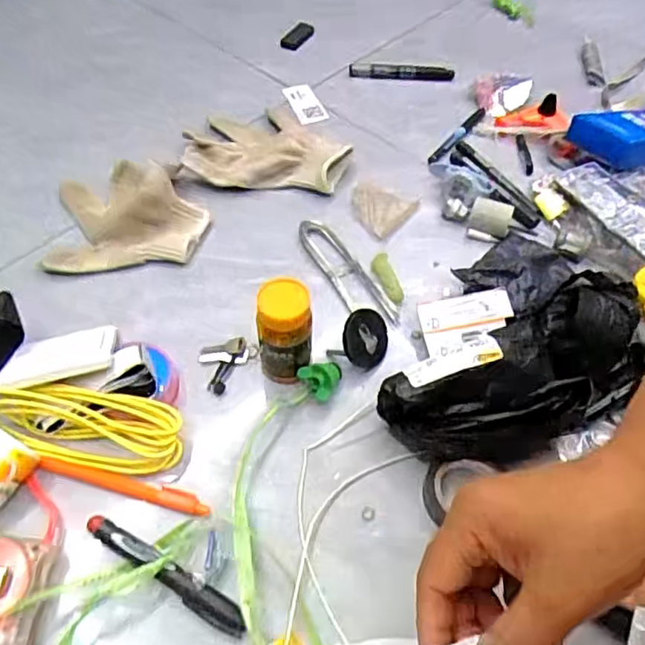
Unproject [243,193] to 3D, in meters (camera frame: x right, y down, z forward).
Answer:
(-0.087, -0.141, 0.649)

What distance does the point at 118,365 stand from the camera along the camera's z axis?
1.563 feet

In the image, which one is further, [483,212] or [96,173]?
[96,173]

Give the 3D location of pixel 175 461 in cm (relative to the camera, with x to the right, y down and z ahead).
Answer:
(-11.5, 10.9, 46.2)

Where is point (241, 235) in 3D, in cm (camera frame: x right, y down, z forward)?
(-8.5, -9.1, 61.4)

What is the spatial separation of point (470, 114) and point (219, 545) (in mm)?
597

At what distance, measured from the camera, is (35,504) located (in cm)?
44.5

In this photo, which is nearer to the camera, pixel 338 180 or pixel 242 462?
pixel 242 462

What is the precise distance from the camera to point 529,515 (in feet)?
0.83

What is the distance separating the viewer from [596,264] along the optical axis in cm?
59.4

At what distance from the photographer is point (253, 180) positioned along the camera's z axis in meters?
0.65

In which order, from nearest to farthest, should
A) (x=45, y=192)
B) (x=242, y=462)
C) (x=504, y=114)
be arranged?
(x=242, y=462) → (x=45, y=192) → (x=504, y=114)

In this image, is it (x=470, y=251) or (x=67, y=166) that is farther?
(x=67, y=166)

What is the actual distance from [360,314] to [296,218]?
16.4 cm

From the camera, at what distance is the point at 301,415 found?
0.49m

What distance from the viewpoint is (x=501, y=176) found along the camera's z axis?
25.82 inches

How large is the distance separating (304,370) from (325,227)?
0.615 feet

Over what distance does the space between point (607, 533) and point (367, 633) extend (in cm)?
20.8

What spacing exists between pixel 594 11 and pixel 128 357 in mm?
1093

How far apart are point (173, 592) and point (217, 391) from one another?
162 millimetres

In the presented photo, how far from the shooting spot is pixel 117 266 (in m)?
0.58

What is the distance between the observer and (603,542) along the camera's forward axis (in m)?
0.24

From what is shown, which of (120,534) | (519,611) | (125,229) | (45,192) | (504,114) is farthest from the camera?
(504,114)
